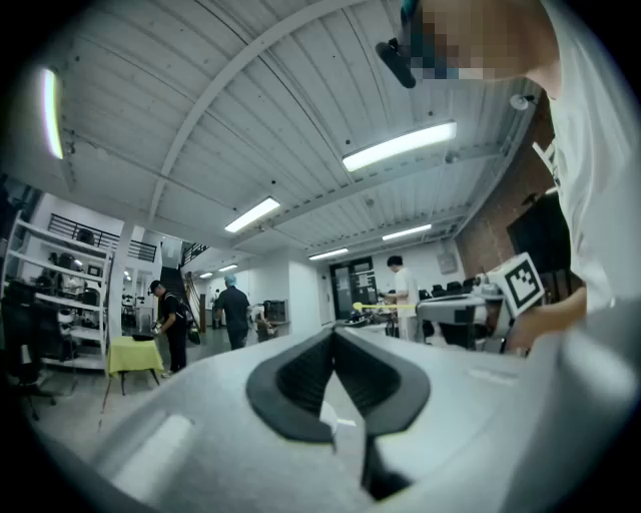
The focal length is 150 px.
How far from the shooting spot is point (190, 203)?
2.142 meters

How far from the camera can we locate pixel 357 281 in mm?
5417

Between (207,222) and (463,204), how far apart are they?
6.369m

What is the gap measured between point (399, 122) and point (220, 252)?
560.9 centimetres

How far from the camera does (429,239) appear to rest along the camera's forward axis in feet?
15.113

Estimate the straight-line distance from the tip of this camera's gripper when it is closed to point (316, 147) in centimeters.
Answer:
209.9

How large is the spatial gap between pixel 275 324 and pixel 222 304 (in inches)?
75.95

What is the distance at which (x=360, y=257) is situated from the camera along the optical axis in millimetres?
5408

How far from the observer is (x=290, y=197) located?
2.550 meters

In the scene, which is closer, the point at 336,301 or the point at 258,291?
the point at 258,291

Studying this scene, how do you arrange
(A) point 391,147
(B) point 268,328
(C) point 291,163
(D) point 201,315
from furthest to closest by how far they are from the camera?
(D) point 201,315, (B) point 268,328, (C) point 291,163, (A) point 391,147

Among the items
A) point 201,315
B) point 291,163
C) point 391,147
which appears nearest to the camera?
point 391,147

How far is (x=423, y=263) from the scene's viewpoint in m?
4.841

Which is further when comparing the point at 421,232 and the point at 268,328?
the point at 421,232

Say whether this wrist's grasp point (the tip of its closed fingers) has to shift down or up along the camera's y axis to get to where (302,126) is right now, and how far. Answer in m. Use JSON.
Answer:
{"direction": "up", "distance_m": 1.475}

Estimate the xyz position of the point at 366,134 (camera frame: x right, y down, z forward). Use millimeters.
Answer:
(489, -1458, 1519)

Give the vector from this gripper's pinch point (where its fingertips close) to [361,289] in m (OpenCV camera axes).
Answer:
(1.269, 1.212, 5.187)

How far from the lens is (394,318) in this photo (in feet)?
7.492

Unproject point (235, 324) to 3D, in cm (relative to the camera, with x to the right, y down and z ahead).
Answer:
(-141.1, 110.0, 203.4)

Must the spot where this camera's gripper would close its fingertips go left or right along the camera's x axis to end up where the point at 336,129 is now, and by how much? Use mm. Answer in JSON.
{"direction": "right", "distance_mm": 109}

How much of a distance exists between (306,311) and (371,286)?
95.06 inches

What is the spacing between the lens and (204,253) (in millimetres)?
4681

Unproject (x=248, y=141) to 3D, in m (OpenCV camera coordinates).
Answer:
(-0.905, -1.327, 1.415)

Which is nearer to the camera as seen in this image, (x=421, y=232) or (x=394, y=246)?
(x=421, y=232)

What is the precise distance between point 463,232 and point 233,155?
19.957 ft

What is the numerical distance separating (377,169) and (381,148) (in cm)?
84.4

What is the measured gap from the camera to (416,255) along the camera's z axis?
4.975 m
